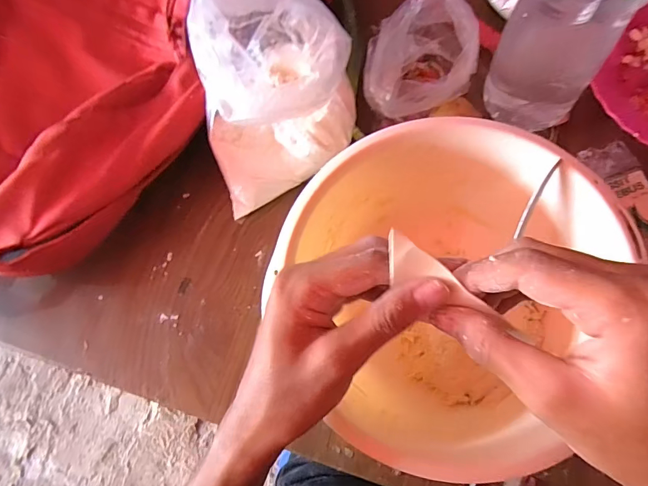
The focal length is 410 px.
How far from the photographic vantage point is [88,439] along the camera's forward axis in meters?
1.107

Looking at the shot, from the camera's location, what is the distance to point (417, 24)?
38.0 cm

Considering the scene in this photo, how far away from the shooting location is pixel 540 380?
0.153 metres

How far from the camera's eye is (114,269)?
0.412 m

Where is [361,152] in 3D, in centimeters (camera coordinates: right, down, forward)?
(2.9, -6.7, 30.8)

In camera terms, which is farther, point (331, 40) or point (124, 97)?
point (124, 97)

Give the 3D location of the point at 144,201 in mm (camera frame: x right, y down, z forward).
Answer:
(-179, -41, 426)

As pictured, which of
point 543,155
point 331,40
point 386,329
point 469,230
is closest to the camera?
point 386,329

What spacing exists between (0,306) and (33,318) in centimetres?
3.8

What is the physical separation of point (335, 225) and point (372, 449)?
171 mm

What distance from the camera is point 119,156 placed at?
368mm

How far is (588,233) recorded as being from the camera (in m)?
0.284

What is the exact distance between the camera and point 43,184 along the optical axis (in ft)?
1.182

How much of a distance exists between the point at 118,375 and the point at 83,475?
0.964 meters

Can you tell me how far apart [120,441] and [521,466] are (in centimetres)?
115.5

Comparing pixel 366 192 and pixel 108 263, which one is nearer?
pixel 366 192

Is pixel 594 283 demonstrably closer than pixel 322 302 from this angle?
Yes

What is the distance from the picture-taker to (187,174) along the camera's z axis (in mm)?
428

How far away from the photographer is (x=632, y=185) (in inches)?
12.91

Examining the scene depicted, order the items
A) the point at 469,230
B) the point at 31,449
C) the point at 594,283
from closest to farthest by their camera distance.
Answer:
the point at 594,283
the point at 469,230
the point at 31,449

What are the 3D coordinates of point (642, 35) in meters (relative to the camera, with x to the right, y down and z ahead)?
(0.328, -0.212, 0.411)

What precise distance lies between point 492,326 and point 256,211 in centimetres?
28.3

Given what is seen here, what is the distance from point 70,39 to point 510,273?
1.671 feet
